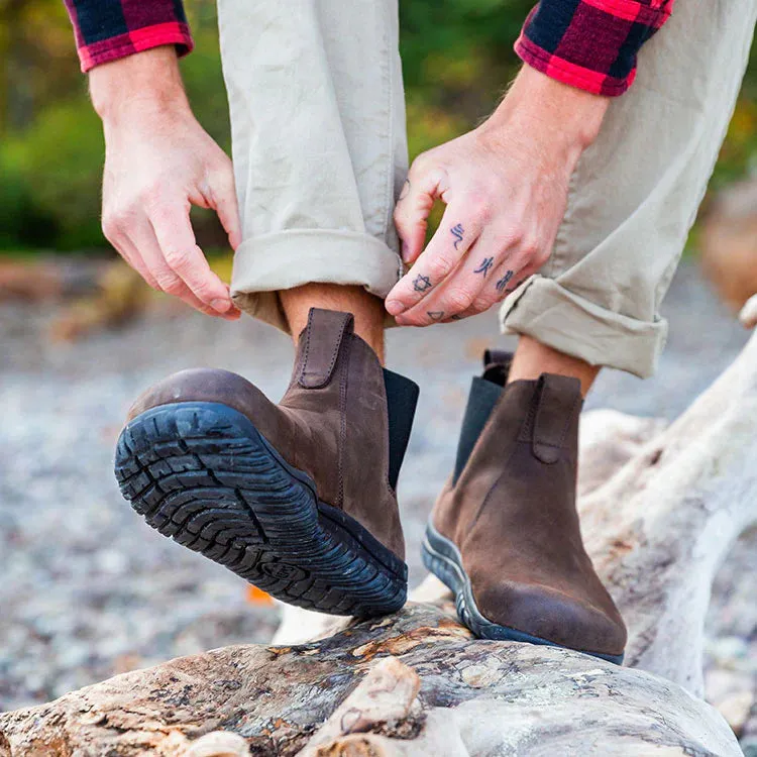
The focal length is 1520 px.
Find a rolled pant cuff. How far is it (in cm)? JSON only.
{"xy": [308, 267], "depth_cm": 107.7}
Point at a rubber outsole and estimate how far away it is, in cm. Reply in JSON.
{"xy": [252, 511], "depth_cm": 98.0}
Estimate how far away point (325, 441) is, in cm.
106.0
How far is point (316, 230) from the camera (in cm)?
107.4
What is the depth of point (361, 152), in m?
1.112
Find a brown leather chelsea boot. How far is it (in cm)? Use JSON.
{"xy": [520, 520], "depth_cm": 118.8}
